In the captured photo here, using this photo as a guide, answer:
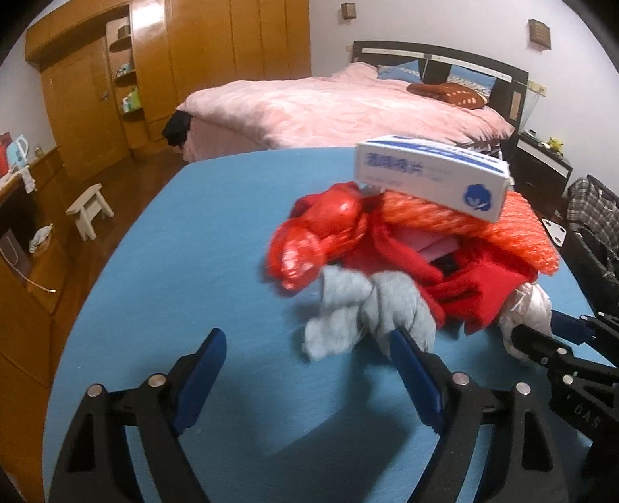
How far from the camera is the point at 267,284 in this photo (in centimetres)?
18.2

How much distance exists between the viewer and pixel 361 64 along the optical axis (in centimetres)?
191.8

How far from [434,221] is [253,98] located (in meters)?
0.668

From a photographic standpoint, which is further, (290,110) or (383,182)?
(290,110)

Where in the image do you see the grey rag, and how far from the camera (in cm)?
[368, 311], 12.9 cm

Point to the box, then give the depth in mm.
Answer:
(427, 176), 131 mm

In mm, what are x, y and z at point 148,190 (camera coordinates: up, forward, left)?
(475, 1501, 1207)

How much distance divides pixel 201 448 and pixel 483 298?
7.38 inches

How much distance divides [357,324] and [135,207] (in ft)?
5.702

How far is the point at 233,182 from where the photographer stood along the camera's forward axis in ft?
1.015

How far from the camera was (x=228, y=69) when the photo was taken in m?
2.154

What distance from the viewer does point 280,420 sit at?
0.360 ft

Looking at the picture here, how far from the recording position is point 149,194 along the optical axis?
1.452m

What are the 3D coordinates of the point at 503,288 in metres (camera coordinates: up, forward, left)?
(-0.022, 0.119, -0.125)

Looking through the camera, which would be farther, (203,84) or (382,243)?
(203,84)

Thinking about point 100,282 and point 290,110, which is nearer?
point 100,282

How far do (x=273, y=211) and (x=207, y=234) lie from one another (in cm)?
7.4

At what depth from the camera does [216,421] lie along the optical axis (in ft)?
0.351

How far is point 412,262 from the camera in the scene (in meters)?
0.147
